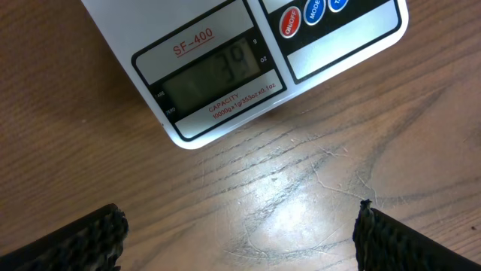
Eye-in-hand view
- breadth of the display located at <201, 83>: 21 millimetres
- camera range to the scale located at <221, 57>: 132 millimetres
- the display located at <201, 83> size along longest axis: 52 millimetres
